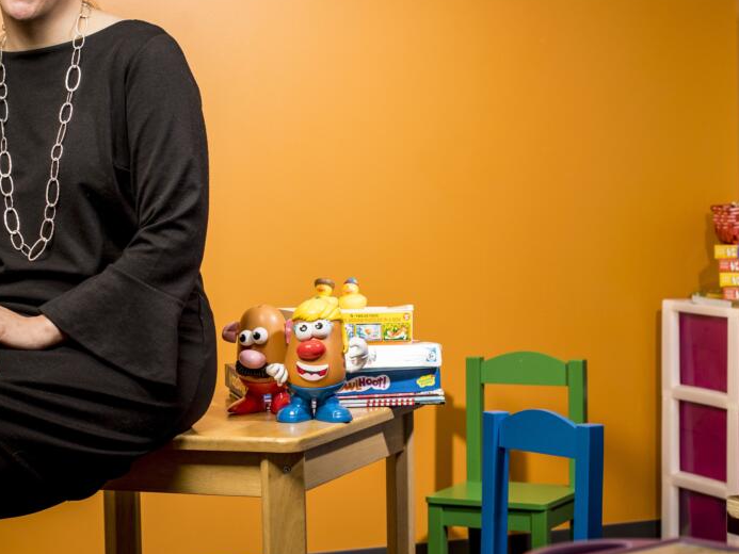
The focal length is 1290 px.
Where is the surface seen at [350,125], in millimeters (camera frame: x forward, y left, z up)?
(3320, 50, 392)

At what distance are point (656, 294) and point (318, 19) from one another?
4.18 feet

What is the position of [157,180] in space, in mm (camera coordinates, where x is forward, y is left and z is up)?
(2058, 341, 155)

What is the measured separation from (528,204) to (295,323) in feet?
4.50

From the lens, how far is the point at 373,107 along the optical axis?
3.34 m

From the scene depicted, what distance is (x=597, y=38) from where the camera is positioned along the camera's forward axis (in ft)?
11.9

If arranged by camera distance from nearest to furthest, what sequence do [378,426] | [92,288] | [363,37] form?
[92,288] → [378,426] → [363,37]

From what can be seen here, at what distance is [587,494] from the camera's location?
209cm

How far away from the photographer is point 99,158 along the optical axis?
209 cm

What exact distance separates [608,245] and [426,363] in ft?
4.25

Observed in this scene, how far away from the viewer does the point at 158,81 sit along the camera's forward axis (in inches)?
82.6

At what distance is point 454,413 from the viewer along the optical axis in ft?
11.5

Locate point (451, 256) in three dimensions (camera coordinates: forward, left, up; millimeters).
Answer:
(3455, -219, 56)

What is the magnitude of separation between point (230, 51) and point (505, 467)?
1.38 m

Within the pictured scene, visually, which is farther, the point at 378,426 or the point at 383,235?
the point at 383,235

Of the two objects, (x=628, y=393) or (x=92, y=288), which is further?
(x=628, y=393)

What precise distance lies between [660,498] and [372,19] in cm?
162

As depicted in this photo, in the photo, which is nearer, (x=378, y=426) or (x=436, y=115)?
(x=378, y=426)

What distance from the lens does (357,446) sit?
2.38m

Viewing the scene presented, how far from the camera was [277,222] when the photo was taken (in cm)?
325

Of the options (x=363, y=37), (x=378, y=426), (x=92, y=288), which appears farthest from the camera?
(x=363, y=37)

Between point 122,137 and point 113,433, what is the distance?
495 mm

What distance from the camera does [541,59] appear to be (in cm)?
355
